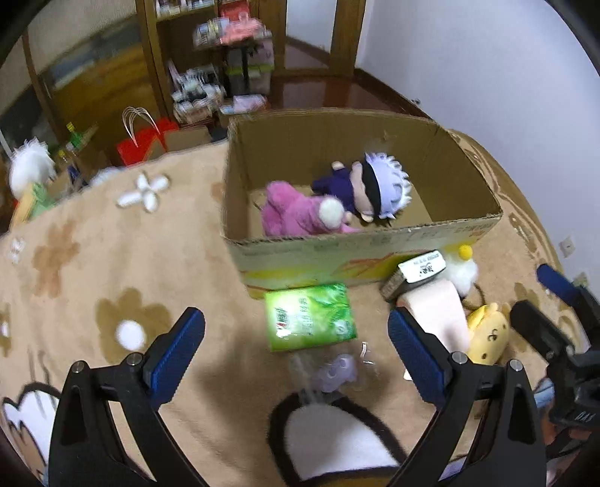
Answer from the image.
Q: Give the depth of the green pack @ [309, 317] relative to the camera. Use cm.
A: 18.9 centimeters.
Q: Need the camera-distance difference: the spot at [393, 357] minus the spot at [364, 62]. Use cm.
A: -126.3 centimeters.
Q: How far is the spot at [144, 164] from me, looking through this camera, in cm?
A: 31.8 centimeters.
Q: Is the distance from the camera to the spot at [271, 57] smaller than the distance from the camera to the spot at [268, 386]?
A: No.
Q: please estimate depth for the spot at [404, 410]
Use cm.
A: 16.9 centimeters.
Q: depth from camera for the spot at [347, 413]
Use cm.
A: 17.1 centimeters.
